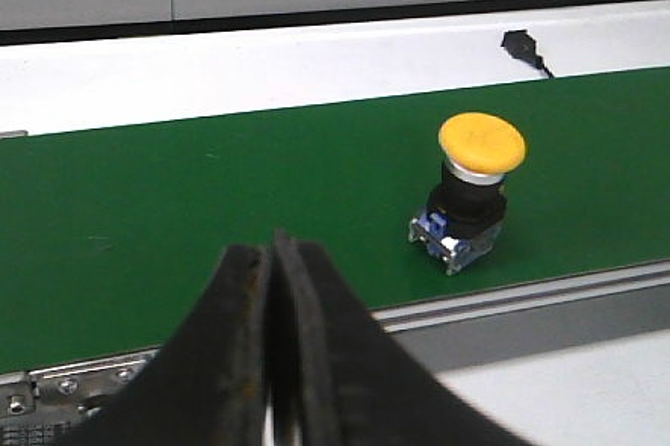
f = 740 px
Question: Tell me the width of the yellow button at (480, 141) in the real world.
Answer: 1.5 inches

Question: Tell me the distance from the camera to the yellow button at (480, 141).
Answer: 13.2 inches

